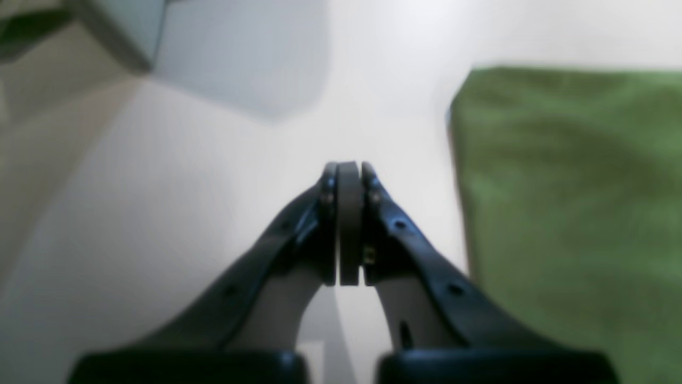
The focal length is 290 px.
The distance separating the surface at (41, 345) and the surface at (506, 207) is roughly 33.1 centimetres.
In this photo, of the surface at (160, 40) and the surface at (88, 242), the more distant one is the surface at (160, 40).
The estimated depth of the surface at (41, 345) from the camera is 19.6 centimetres.
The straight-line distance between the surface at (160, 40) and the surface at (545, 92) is 35.6 centimetres.
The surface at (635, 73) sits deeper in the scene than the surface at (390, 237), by 12.1 centimetres.
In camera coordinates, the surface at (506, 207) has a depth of 18.6 centimetres.
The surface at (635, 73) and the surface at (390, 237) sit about 25.0 centimetres from each other.
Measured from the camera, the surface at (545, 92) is 20.7 centimetres away.
